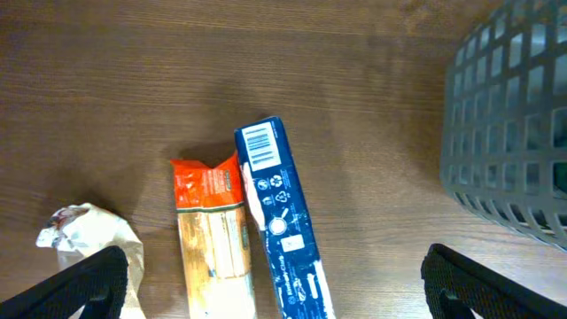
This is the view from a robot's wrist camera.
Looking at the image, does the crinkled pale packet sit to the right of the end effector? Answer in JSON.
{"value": false}
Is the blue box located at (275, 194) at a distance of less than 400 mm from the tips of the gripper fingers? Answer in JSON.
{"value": true}
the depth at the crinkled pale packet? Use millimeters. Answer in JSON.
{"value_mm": 312}
